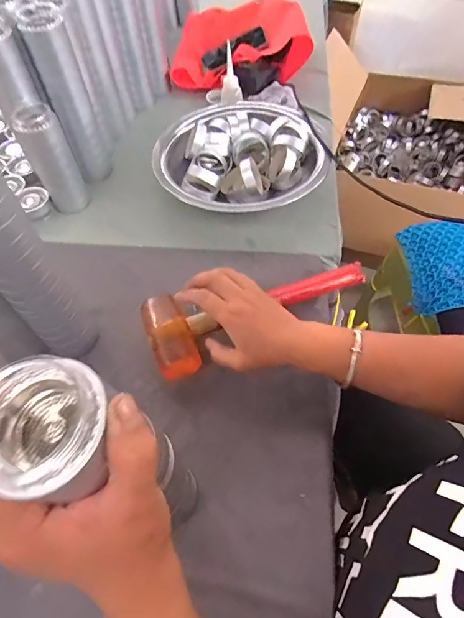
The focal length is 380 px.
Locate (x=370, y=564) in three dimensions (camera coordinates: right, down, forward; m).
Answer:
(0.105, 0.195, 0.289)

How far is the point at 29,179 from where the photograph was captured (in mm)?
690

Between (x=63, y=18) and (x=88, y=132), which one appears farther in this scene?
(x=88, y=132)

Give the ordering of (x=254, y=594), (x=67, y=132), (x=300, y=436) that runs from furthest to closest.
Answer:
(x=67, y=132)
(x=300, y=436)
(x=254, y=594)

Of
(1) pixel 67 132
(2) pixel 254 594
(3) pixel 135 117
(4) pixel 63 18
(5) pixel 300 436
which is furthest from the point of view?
(3) pixel 135 117

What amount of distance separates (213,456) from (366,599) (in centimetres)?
22.4

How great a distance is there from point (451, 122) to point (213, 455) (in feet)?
4.53

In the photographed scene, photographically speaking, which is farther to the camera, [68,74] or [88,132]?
[88,132]

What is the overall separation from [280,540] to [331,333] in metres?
0.23

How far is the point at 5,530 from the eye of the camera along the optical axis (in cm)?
18.0

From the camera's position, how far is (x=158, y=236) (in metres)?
0.80

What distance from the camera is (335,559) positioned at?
383mm

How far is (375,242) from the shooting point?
109.0 centimetres

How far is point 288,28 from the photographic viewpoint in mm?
850

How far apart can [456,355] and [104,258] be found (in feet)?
1.66

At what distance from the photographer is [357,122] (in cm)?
142.1

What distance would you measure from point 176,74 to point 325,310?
637 mm

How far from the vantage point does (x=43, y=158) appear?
58.5 centimetres

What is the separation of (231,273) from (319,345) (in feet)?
0.44

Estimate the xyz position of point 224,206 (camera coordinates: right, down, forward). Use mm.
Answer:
(-12, -158, 586)

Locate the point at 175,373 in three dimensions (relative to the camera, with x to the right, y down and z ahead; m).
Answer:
(-0.070, 0.081, 0.474)

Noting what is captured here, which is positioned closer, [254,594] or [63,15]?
[254,594]

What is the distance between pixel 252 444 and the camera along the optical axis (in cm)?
46.0
